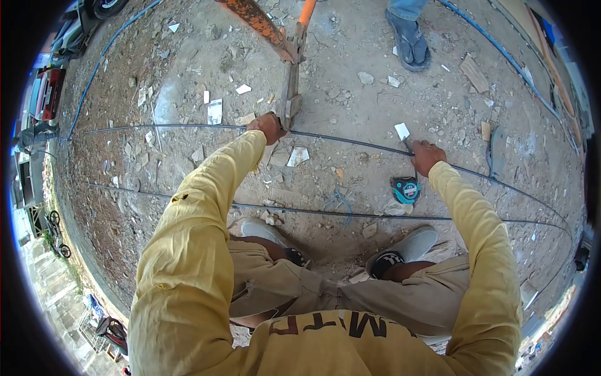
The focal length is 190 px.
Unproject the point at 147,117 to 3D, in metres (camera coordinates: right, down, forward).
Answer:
(-0.732, -0.305, 0.631)

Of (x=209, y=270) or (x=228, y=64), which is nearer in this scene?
(x=209, y=270)

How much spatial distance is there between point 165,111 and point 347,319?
2.893 feet

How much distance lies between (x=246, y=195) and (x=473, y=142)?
0.83 metres

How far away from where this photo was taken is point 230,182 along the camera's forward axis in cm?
27.8

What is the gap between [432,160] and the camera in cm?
39.2

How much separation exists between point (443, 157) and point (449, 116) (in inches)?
8.23

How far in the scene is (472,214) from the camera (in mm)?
227

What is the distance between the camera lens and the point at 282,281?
0.955 feet

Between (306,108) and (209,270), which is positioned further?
(306,108)

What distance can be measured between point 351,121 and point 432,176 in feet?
0.91

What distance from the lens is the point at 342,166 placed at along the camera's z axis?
0.56 meters

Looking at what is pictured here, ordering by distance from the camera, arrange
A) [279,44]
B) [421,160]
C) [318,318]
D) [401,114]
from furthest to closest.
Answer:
[401,114]
[421,160]
[279,44]
[318,318]

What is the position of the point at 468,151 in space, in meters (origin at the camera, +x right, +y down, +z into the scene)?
(0.569, -0.108, 0.485)

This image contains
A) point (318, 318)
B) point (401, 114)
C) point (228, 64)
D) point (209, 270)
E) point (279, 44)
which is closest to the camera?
point (209, 270)

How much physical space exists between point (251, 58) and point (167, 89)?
1.291ft

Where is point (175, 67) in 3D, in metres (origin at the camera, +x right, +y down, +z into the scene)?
(-0.550, -0.487, 0.566)

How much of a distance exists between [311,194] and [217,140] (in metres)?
0.37

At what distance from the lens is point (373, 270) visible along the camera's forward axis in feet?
1.72

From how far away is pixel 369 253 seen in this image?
0.60 m

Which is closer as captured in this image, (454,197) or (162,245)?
(162,245)

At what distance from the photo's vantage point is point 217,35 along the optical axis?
51.5 centimetres

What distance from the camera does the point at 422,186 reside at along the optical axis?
524mm
